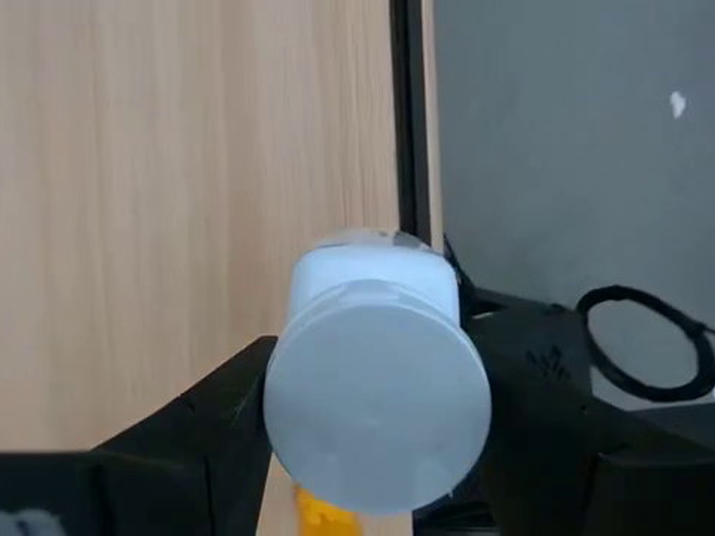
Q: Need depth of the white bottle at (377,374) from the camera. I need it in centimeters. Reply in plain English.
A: Along the camera's viewing axis, the white bottle at (377,374) is 7.8 centimeters out.
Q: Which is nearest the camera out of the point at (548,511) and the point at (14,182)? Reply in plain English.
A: Comparing the point at (548,511) with the point at (14,182), the nearer to the camera is the point at (548,511).
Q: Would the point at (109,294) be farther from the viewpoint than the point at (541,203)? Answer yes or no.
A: no
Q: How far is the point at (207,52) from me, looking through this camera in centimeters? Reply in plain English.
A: From where the picture was taken, the point at (207,52) is about 17.2 centimeters away.
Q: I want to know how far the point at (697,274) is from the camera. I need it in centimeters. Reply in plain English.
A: The distance between the lens and the point at (697,274) is 126.5 centimeters.
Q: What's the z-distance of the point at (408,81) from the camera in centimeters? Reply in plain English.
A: From where the picture was taken, the point at (408,81) is about 19.3 centimeters away.
